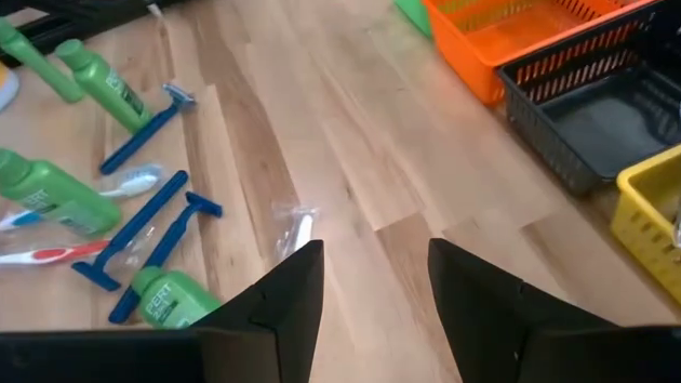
**The point at <405, 164> and the point at <609, 235>: which is further from the camera?
Options: the point at <609, 235> | the point at <405, 164>**
the point at <405, 164>

**I'm wondering how far the wrapped toothbrush at pixel <298, 230> is from the point at <174, 166>.
Options: 25.5 centimeters | 15.9 centimeters**
15.9 centimeters

**please estimate depth for the wrapped toothbrush at pixel <298, 230>
Options: 130.6 centimeters | 285.5 centimeters | 27.3 centimeters | 59.7 centimeters**
27.3 centimeters

